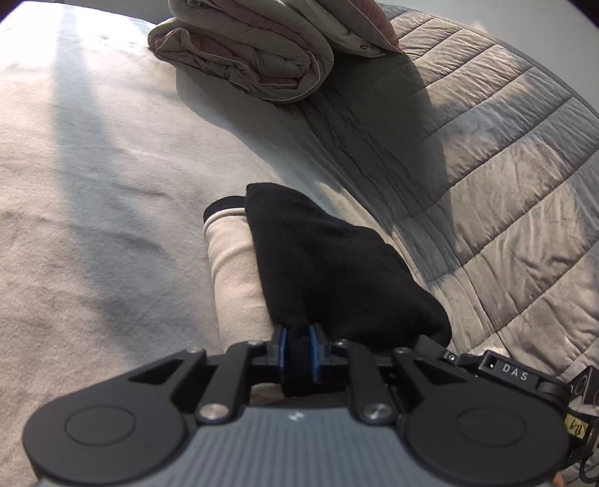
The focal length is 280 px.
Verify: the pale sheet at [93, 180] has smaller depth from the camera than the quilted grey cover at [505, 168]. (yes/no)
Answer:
yes
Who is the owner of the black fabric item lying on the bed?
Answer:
The photo cannot show that.
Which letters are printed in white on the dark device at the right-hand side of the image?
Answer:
DAS
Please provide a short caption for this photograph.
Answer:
Gripper over clothing on a bed
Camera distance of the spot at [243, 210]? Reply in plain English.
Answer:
Estimated at 0.228 meters.
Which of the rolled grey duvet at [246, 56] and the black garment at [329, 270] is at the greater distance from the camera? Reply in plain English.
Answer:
It would be the rolled grey duvet.
